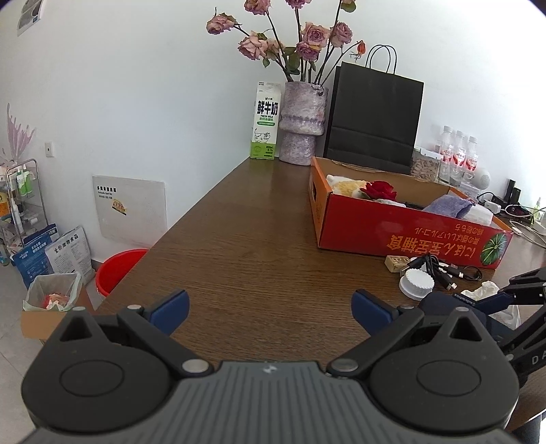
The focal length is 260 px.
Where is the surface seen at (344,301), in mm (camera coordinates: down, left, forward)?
(68, -69, 225)

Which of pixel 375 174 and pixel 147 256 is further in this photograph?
pixel 375 174

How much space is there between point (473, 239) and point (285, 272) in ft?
0.88

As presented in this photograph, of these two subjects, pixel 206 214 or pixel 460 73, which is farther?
pixel 460 73

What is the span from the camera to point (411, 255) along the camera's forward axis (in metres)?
0.29

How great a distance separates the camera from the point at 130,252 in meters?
0.99

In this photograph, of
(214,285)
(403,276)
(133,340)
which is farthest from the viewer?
(403,276)

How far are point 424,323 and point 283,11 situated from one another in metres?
0.89

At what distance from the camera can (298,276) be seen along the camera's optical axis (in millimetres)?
254

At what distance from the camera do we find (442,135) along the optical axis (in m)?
0.67

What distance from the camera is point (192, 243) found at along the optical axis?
11.32 inches

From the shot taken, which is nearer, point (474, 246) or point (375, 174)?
point (474, 246)

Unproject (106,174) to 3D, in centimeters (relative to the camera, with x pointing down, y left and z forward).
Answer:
(-23.6, 72.0, 93.8)

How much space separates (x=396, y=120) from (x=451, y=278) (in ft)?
1.74

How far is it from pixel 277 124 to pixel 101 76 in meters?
0.80

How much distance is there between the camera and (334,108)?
24.94 inches

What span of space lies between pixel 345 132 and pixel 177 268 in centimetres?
59.3

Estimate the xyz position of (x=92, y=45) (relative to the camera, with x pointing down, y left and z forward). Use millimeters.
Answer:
(-797, 777, 678)

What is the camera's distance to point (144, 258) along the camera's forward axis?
0.810 feet

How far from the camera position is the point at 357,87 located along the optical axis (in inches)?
23.58

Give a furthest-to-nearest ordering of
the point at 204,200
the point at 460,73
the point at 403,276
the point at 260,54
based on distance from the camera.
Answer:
the point at 460,73
the point at 260,54
the point at 204,200
the point at 403,276

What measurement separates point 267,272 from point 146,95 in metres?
0.88

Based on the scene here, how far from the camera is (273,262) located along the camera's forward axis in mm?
271
